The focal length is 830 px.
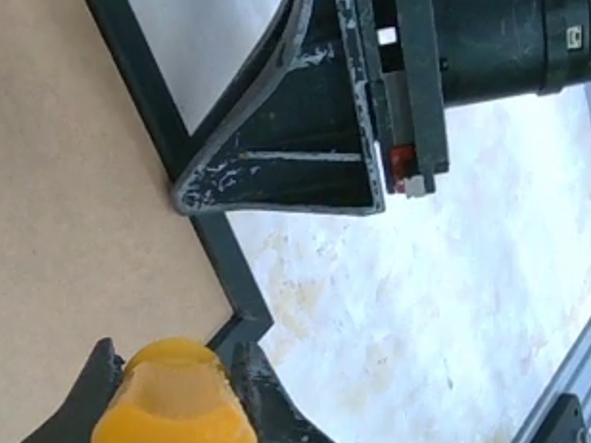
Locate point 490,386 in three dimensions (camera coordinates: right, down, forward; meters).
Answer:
(0.125, 0.109, 0.563)

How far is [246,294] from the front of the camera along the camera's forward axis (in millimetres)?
365

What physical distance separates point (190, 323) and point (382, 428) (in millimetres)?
171

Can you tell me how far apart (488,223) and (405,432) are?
0.510 feet

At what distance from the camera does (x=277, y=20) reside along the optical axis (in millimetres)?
306

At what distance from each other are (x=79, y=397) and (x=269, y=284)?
0.904 feet

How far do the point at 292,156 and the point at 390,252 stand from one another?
0.19 meters

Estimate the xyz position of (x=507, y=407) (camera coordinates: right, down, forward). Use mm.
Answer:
(141, 127, 583)

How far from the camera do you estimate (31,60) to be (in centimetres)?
28.0

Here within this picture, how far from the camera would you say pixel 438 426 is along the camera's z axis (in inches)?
20.14

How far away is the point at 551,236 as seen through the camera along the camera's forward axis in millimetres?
641

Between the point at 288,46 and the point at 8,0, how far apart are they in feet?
0.32

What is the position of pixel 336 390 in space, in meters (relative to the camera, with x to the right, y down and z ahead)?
(0.019, 0.087, 0.430)

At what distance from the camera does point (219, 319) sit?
351 millimetres

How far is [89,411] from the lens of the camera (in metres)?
0.11

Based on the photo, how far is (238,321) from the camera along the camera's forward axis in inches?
14.20

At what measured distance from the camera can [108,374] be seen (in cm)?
12.6
